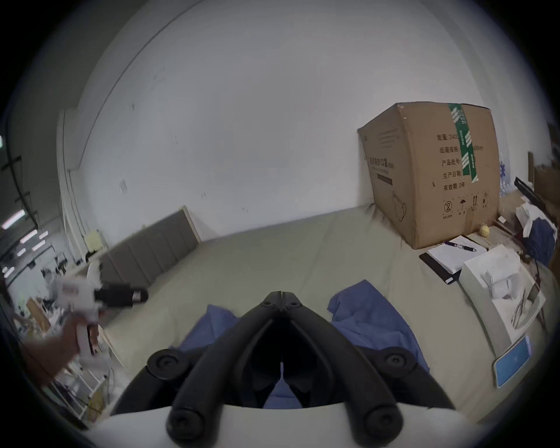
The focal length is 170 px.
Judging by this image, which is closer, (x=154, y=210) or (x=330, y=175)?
(x=330, y=175)

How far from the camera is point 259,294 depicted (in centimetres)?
53.5

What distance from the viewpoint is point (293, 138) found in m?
0.973

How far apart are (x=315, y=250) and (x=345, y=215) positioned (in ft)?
1.308

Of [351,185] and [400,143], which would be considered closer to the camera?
[400,143]

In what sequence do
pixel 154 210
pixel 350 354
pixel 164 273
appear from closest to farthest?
pixel 350 354
pixel 164 273
pixel 154 210

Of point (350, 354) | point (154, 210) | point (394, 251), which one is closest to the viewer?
point (350, 354)

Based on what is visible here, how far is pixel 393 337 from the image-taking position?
0.780ft

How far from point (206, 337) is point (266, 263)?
408mm

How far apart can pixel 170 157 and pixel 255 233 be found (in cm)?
107.0

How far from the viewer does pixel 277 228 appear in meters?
1.121

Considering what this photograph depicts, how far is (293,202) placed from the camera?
114.4 centimetres

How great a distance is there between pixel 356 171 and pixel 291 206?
505 mm

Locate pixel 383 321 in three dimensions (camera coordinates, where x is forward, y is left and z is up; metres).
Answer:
(0.282, -0.232, -0.218)

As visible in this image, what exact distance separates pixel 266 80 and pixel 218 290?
1.271 meters

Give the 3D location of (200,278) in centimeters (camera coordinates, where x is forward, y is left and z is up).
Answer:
(76.2, 40.7, -28.1)

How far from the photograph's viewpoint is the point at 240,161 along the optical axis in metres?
1.112

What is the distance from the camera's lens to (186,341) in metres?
0.378

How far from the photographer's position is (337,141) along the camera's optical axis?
915 mm

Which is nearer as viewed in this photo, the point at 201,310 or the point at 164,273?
the point at 201,310

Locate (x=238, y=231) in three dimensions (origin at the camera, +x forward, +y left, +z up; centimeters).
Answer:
(135.1, 34.4, -6.1)

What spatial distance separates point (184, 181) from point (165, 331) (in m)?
1.236

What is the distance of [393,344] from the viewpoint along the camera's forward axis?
0.224 m
